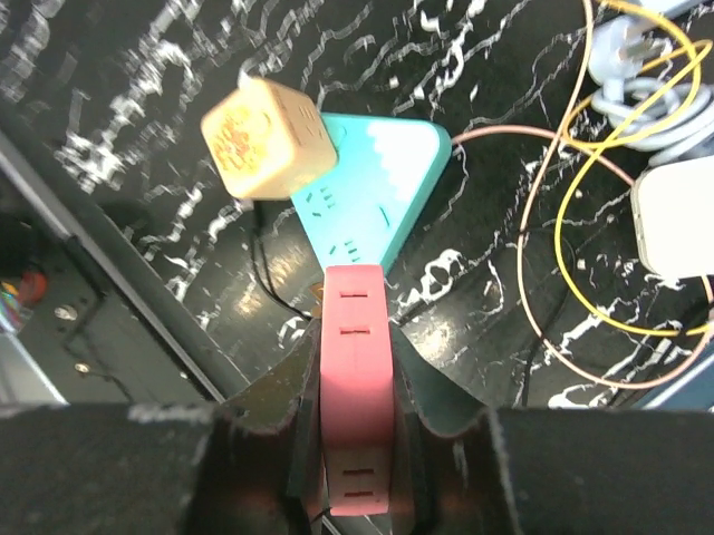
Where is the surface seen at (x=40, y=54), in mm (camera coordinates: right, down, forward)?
(-301, -205, 406)

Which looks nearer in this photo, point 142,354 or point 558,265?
point 558,265

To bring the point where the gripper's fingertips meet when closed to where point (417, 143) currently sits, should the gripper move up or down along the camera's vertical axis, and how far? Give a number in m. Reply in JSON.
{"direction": "up", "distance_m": 0.101}

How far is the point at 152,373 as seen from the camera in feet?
1.296

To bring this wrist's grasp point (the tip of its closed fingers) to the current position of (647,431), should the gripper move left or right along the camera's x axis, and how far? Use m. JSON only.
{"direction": "right", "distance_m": 0.023}

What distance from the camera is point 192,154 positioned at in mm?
373

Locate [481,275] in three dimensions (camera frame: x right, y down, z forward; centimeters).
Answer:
(8.8, 0.3, 31.9)

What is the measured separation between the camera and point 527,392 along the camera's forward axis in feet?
1.039

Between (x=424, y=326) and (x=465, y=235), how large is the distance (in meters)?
0.074

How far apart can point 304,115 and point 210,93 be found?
0.137 meters

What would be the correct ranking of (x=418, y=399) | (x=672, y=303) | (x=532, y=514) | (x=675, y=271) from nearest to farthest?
(x=532, y=514)
(x=418, y=399)
(x=675, y=271)
(x=672, y=303)

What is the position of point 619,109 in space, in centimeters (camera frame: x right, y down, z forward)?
(15.7, -9.9, 26.3)

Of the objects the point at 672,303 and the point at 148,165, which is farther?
the point at 148,165

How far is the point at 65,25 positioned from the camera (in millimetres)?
397

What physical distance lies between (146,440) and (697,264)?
29.3 centimetres

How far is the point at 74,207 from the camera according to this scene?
409 mm

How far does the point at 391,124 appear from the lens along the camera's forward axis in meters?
0.281

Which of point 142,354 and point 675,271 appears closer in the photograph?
point 675,271

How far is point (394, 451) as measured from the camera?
0.328 feet

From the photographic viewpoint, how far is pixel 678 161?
249 mm

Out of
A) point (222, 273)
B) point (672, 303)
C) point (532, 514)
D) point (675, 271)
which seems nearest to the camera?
point (532, 514)

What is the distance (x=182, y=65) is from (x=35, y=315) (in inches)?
11.00

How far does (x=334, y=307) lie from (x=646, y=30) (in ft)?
0.920

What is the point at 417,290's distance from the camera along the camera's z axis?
1.088ft

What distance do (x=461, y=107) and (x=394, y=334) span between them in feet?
0.792

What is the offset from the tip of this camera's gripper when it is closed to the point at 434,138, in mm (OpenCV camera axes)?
(47, -102, 122)

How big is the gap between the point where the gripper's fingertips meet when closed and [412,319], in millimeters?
190
